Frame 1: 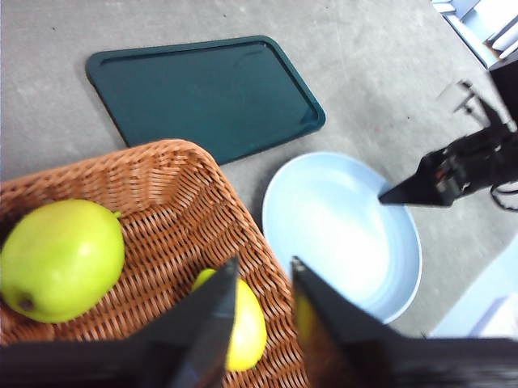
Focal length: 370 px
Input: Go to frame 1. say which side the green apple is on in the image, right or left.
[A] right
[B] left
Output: [B]
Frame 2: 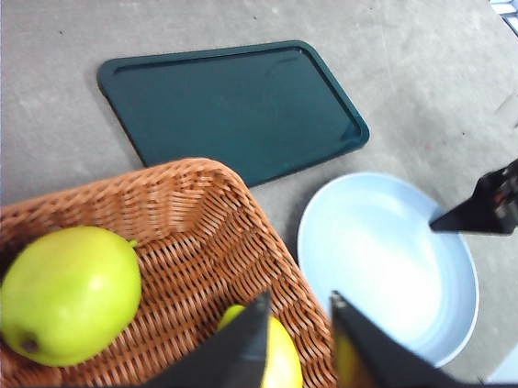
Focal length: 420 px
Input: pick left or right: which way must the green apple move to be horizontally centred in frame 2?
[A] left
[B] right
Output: [B]
